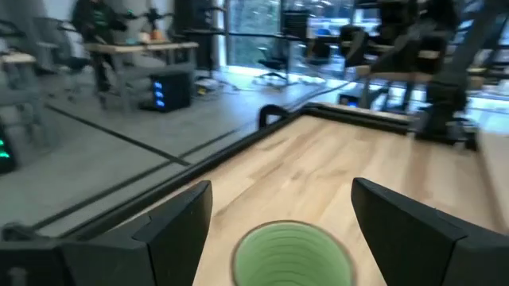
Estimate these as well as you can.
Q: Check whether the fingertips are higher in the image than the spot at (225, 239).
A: yes
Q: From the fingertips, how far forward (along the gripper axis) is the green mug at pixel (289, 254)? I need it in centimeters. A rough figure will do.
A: 7
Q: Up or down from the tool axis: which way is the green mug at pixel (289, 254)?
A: down
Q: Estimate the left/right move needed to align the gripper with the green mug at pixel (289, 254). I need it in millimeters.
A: right by 16
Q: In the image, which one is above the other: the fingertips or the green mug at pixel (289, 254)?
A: the fingertips
